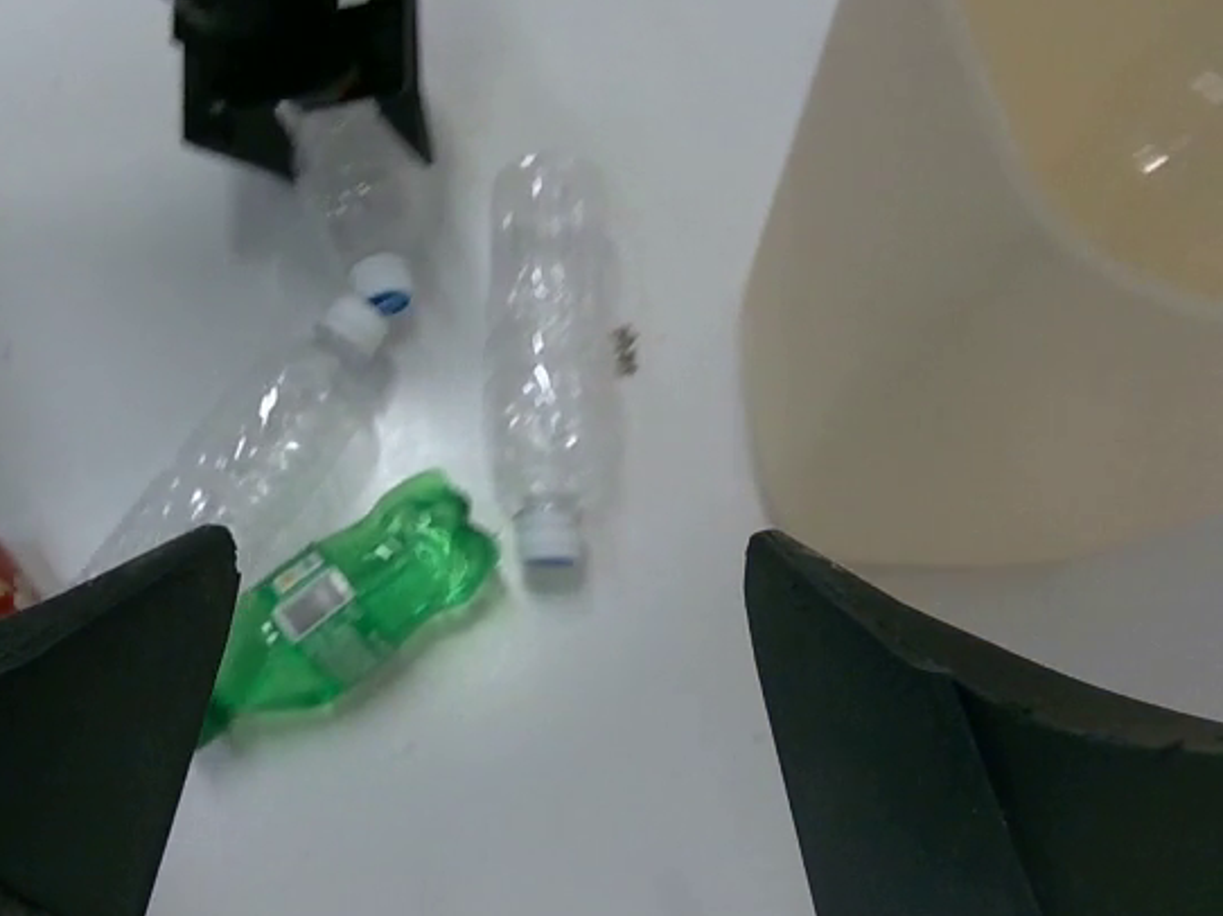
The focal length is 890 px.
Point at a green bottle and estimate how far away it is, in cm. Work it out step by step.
Location: (353, 599)
Edge pixels: (290, 559), (372, 672)
Size in pixels = √((372 − 290)² + (672 − 559)²) = 140 px
True size ≈ 6.0 cm
Depth = focal length × true size ÷ size in pixels = 890 × 6.0 ÷ 140 = 38.1 cm
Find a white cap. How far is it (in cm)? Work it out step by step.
Location: (382, 274)
Edge pixels: (353, 284), (411, 284)
Size in pixels = 411 − 353 = 58 px
True size ≈ 3.2 cm
Depth = focal length × true size ÷ size in pixels = 890 × 3.2 ÷ 58 = 49.1 cm
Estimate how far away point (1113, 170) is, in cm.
37.5
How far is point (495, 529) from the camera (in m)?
0.443
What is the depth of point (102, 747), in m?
0.104
